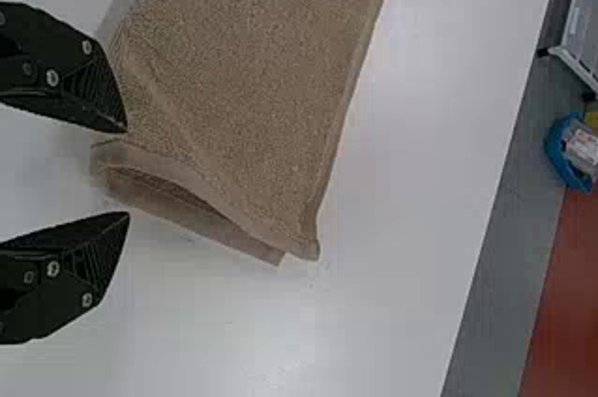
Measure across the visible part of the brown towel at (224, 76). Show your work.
Real span ~ 17.1 cm
Edge pixels: (109, 47), (345, 108)
Span in pixels = sqrt((345 - 109)**2 + (108 - 47)**2) = 244 px
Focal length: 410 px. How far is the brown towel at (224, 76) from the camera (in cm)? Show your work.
Distance = focal length * real span / span in pixels = 410 * 17.1 / 244 = 28.7 cm
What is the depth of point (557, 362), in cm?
180.3
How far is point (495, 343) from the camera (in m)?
1.615
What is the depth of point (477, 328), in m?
1.566
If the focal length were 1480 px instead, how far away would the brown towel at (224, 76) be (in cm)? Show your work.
Distance = focal length * real span / span in pixels = 1480 * 17.1 / 244 = 103.7 cm
